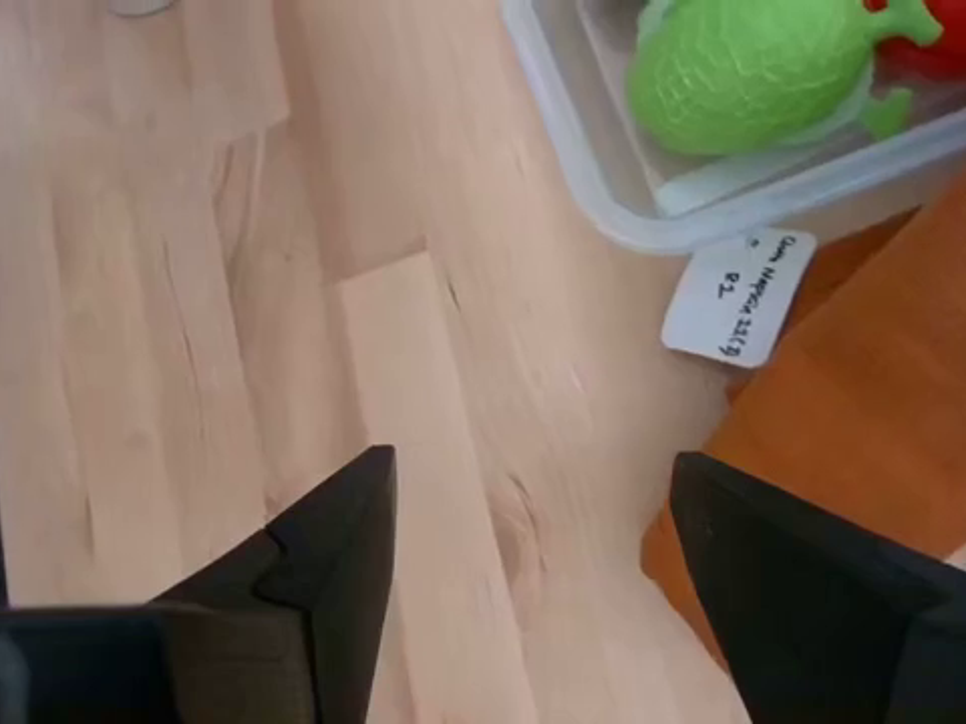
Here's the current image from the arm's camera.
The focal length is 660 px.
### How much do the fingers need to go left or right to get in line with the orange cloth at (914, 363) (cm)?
9.9 to the right

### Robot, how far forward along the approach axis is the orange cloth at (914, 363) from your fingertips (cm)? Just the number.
5.3

